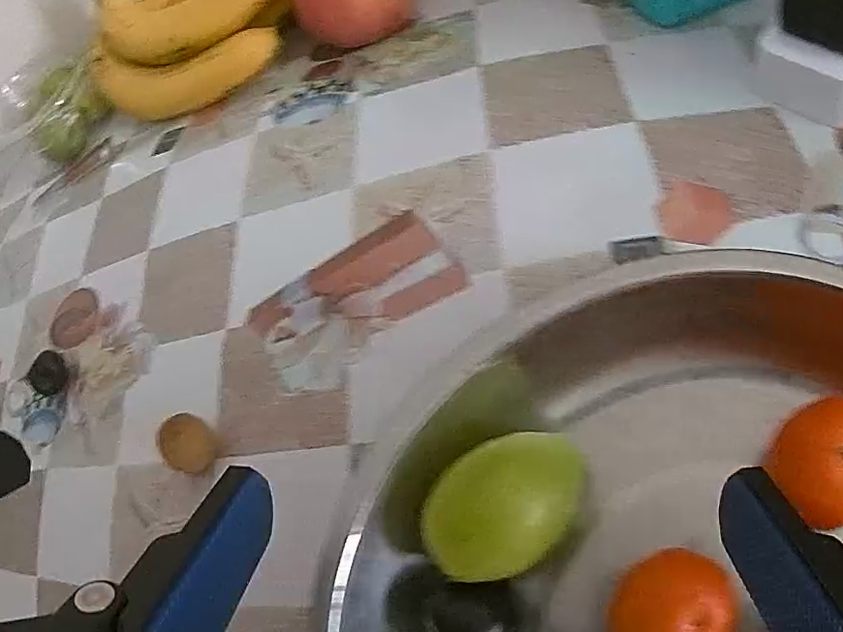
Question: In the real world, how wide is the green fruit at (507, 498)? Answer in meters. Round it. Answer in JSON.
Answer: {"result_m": 0.04}

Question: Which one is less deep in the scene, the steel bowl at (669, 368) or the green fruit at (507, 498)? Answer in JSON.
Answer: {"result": "green fruit"}

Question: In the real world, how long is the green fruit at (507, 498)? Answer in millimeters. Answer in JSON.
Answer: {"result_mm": 54}

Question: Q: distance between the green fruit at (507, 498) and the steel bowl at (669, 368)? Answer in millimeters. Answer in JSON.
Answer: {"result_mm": 72}

